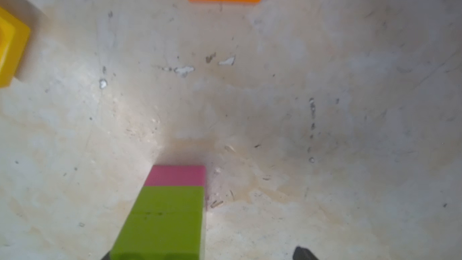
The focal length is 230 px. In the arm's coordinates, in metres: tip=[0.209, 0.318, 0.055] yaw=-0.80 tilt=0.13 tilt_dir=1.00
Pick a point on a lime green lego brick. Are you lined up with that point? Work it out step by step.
Lime green lego brick: at (159, 199)
Where the gripper would land: (213, 188)
Gap right in the picture ≈ -0.024 m
Gap up in the picture ≈ 0.016 m, after correcting for the viewing angle (in raw pixels, the point is below the landing spot)
Picture right, in the arm's axes = (cos(yaw), sin(yaw)) = (cos(-0.80), sin(-0.80)) = (0.697, -0.717)
Picture up, in the arm's axes = (-sin(yaw), cos(yaw)) = (0.717, 0.697)
Move = gap right · picture right + gap up · picture up = -0.024 · (0.697, -0.717) + 0.016 · (0.717, 0.697) = (-0.005, 0.028) m
New position = tip + move = (0.209, 0.318) + (-0.005, 0.028) = (0.204, 0.346) m
Length of the move = √((-0.005)² + 0.028²) = 0.028 m
Lined up (within 0.02 m)? 0.028 ≥ 0.02, so no
